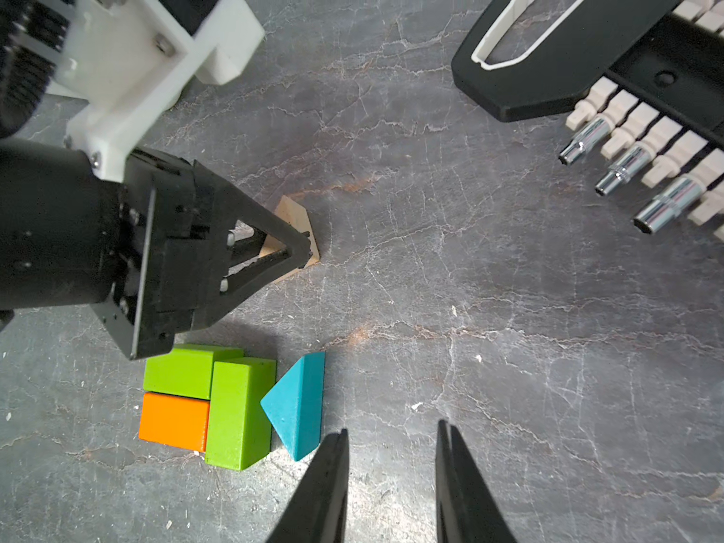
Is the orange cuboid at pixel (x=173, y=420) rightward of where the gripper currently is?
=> no
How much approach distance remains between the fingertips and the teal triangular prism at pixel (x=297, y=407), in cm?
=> 8.1 cm
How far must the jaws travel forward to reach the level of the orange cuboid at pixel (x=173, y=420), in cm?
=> 9.6 cm
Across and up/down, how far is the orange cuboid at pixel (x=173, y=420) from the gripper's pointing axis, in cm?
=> left by 15.0 cm; down by 9.4 cm
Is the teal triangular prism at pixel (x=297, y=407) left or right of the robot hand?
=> left
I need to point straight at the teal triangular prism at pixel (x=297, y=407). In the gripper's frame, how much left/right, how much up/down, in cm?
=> left by 5.7 cm; down by 6.6 cm
